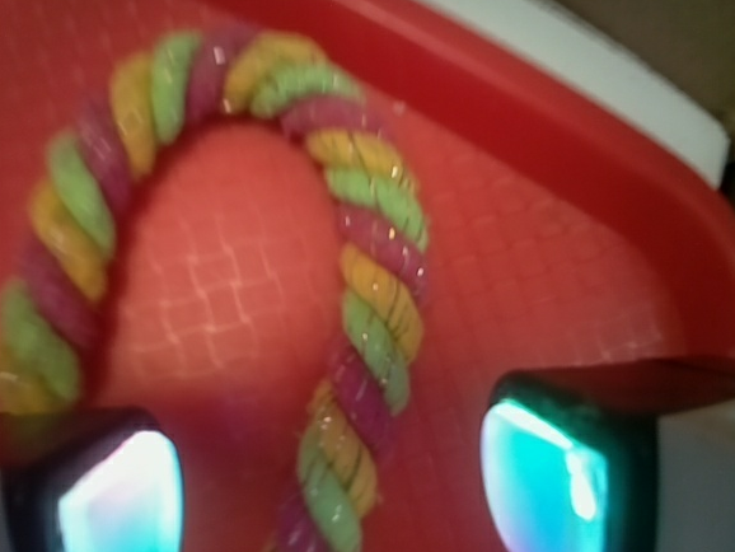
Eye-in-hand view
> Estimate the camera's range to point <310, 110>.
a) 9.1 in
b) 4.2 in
b
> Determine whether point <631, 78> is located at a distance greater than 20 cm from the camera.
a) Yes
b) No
b
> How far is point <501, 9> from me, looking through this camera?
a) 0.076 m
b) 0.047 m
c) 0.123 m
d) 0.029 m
c
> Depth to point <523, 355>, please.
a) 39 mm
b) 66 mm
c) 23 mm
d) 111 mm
d
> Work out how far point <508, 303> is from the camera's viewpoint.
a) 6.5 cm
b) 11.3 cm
b
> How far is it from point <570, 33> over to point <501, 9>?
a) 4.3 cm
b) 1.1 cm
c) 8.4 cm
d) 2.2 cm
d
